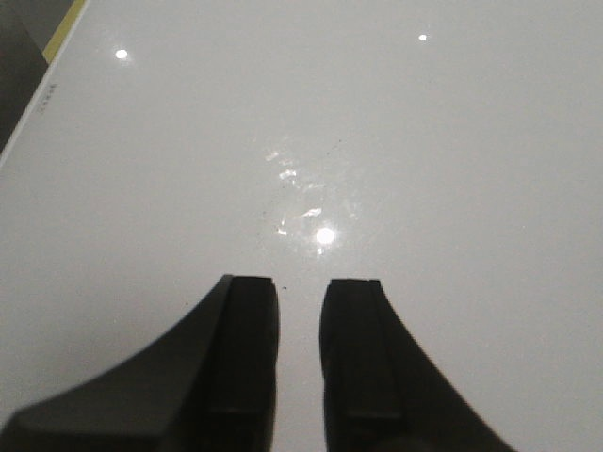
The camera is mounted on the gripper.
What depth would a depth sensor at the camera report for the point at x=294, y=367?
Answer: Somewhere near 31.3 centimeters.
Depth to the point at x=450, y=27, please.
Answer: Looks like 50.0 centimeters.
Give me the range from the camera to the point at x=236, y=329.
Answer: About 9.3 centimeters from the camera.
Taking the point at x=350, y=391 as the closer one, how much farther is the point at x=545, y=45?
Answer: Roughly 39.4 centimeters farther from the camera.
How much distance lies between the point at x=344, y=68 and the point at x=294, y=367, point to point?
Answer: It's about 30.6 centimeters.
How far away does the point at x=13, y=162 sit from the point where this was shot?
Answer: Roughly 44.7 centimeters.
